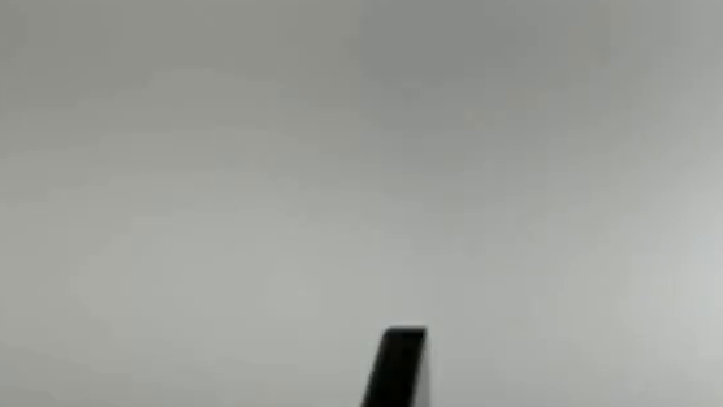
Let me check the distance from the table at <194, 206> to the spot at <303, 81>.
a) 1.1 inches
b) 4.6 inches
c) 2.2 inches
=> b
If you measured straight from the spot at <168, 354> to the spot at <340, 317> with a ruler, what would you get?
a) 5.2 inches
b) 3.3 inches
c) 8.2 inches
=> a
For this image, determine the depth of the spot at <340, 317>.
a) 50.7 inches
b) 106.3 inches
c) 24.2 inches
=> c
